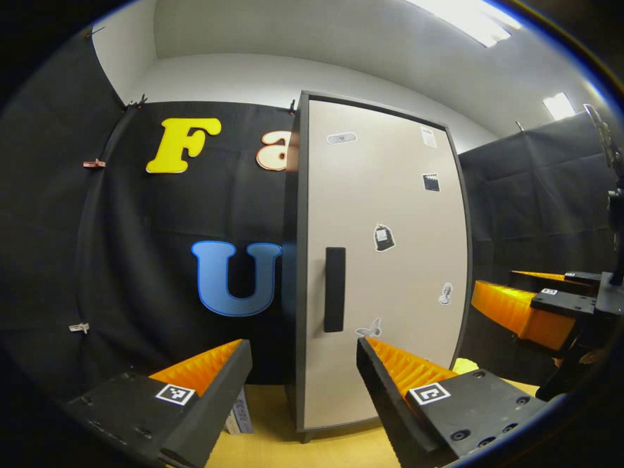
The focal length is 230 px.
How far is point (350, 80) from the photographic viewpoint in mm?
1149

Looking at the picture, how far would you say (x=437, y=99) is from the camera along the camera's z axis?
1.359 metres

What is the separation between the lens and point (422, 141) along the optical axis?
441mm

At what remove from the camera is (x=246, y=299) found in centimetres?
73.1

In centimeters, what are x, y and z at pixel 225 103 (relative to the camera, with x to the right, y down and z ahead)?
(-39.2, -69.1, 83.2)

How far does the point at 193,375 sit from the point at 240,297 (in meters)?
0.692

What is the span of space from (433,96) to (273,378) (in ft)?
7.690

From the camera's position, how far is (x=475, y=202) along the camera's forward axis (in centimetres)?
106.3

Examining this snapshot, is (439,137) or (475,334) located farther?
(475,334)

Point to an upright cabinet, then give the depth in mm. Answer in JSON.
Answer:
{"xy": [383, 274], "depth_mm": 369}

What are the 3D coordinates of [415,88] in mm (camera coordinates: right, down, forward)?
(854, -1331, 1331)

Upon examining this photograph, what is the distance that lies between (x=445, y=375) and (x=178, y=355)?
0.899 metres

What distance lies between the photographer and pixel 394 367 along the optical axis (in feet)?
0.317

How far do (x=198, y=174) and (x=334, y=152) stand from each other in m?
0.595

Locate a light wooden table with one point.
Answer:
(269, 458)

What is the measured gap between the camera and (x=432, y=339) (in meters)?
0.375

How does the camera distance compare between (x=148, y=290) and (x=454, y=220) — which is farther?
(x=148, y=290)

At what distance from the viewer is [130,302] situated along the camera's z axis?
590 millimetres

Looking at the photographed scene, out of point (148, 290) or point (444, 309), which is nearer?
point (444, 309)
